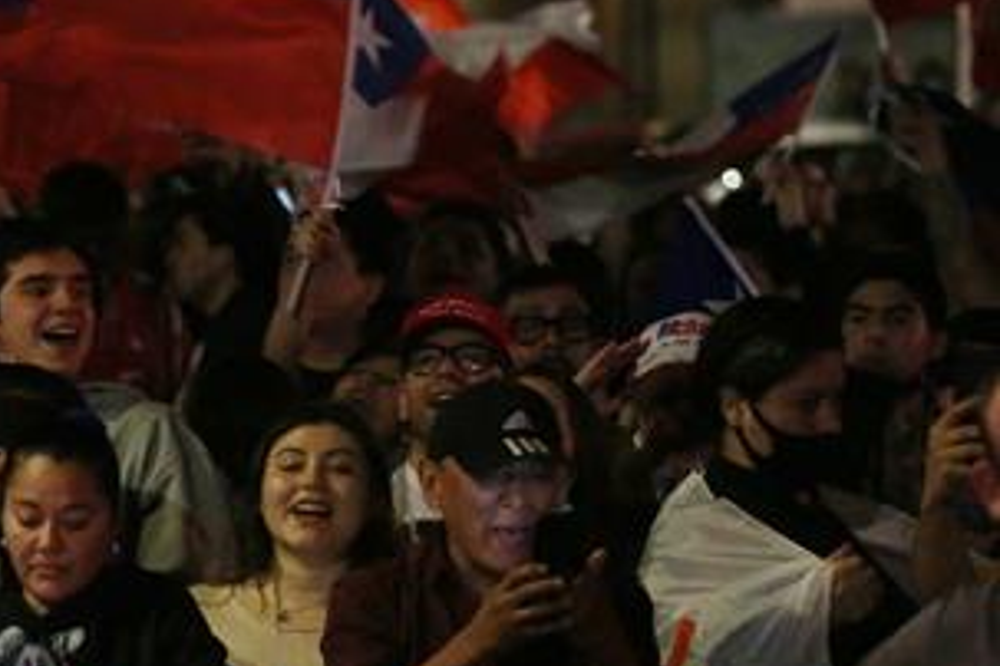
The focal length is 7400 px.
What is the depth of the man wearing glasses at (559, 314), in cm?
1830.3
